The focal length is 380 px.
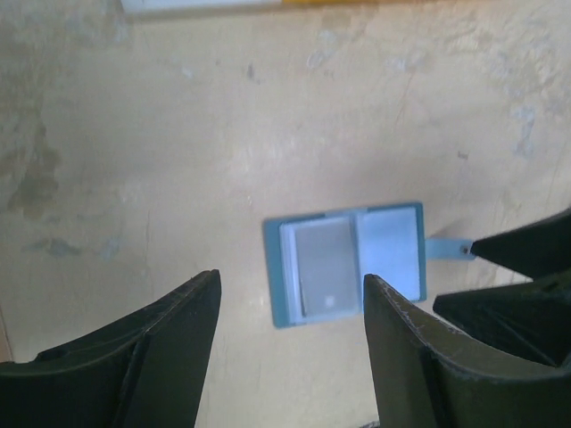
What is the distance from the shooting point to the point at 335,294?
36.0cm

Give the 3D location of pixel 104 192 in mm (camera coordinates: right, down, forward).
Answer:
(-148, -18, 324)

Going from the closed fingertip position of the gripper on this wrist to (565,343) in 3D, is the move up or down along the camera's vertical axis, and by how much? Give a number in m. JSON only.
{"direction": "down", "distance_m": 0.045}

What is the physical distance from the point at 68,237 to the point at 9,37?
0.156 metres

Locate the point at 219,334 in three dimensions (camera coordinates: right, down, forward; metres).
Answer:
(-0.060, 0.111, 0.355)

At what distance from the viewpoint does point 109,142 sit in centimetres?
32.1

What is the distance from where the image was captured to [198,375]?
0.118 meters

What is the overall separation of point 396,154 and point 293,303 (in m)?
0.175

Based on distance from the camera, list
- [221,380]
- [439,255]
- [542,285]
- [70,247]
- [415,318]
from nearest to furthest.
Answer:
[415,318] → [542,285] → [70,247] → [221,380] → [439,255]

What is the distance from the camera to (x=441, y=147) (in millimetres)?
381

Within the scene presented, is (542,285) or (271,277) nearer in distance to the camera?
(542,285)

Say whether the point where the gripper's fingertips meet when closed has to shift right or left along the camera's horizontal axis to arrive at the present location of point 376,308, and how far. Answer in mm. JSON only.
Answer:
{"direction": "right", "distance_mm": 26}

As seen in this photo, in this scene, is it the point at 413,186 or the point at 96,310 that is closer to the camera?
the point at 96,310

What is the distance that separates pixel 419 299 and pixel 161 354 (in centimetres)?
34.7

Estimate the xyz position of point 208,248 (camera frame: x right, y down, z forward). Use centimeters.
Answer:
(-6.8, 3.0, 34.5)

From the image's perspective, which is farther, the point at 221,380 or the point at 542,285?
the point at 221,380

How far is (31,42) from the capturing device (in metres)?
0.303

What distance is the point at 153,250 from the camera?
336mm

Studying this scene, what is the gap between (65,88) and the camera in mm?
311

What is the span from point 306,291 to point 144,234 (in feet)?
0.494

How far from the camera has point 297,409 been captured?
38.0 centimetres

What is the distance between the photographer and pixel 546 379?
0.039 metres

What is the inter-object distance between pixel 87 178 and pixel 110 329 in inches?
10.43

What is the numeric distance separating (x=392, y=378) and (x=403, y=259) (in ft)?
0.954

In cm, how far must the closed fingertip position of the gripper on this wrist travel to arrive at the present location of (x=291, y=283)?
20.9

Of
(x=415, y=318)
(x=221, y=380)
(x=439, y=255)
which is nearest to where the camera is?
(x=415, y=318)

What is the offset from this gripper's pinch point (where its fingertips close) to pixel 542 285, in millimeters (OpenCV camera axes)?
(139, 14, 52)
